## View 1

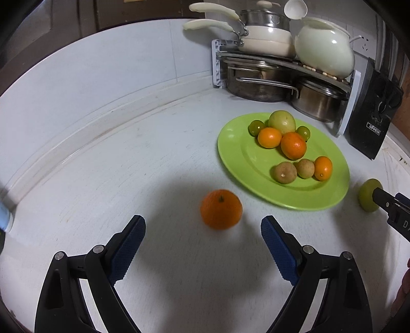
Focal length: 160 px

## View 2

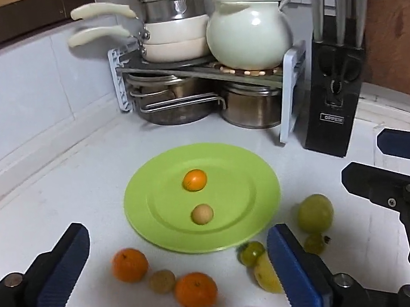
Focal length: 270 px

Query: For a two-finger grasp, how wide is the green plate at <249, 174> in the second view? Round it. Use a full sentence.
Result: For the green plate at <249, 174> in the second view, the width is 22 centimeters.
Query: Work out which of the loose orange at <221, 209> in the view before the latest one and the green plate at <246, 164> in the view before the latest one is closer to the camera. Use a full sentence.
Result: Of the loose orange at <221, 209> in the view before the latest one and the green plate at <246, 164> in the view before the latest one, nearest the camera position is the loose orange.
